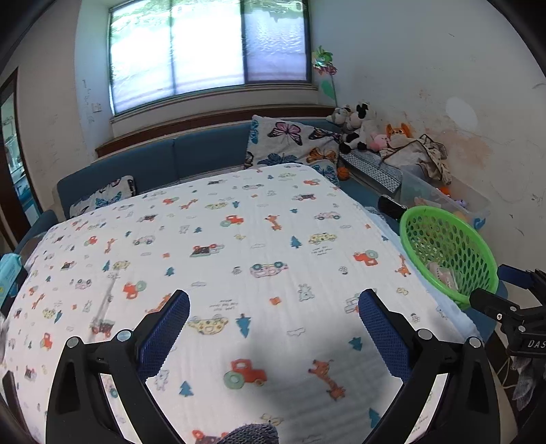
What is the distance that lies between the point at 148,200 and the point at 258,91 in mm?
1682

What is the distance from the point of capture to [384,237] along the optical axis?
13.28 inches

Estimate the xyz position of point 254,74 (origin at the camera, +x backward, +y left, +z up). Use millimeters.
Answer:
(-1610, 175, 1519)

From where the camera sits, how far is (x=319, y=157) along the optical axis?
3.961 ft

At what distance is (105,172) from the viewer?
3.364 feet

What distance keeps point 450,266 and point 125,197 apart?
1544 millimetres

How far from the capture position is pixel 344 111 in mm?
1238

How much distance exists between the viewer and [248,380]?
175 mm

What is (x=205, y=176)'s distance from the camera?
124.8 cm

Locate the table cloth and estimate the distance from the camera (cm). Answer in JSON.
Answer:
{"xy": [239, 256], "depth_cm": 32.3}

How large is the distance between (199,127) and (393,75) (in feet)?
4.514

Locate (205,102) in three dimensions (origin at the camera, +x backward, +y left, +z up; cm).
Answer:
(-156.8, 60.3, 116.6)

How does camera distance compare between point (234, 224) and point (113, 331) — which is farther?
point (234, 224)

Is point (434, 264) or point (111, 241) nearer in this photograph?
point (434, 264)

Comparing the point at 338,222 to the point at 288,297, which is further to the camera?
the point at 338,222

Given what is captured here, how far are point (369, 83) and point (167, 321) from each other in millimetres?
1640

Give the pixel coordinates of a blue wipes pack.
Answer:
(9, 270)

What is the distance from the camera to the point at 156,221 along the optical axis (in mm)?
417

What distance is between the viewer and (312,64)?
1.635 meters
